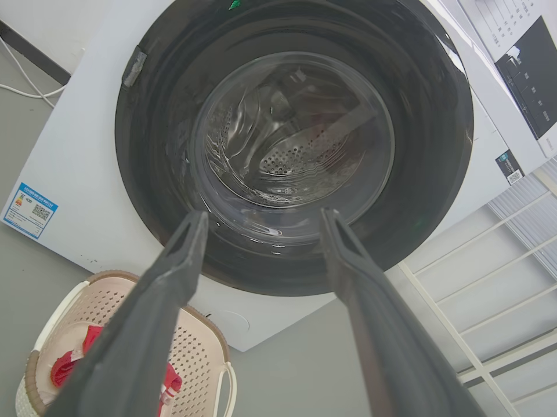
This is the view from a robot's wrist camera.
**What's the camera's distance to point column 296, row 258, in mm? Number only.**
511

**What's the camera's distance to point column 3, row 246, in mm? Number only.**
506

**What's the camera's distance to point column 246, row 375, in mm? Number only.**
740

**What's the camera's distance to point column 332, row 121, in mm? Number only.**
445

**What's the camera's distance to point column 345, row 330, in mm? Number only.**
1231

**What's the camera's distance to point column 82, row 72, in mm? Number only.**
368

**Now find how far point column 82, row 72 is from point column 263, row 267. Measure in mm. Number only.**
406

